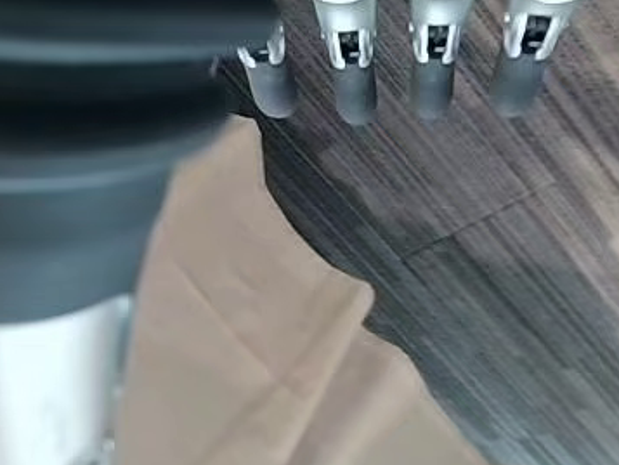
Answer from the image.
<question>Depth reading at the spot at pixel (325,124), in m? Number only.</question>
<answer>0.729</answer>
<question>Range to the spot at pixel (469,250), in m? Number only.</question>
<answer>0.761</answer>
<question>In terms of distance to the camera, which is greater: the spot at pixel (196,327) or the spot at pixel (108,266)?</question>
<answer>spot at pixel (196,327)</answer>
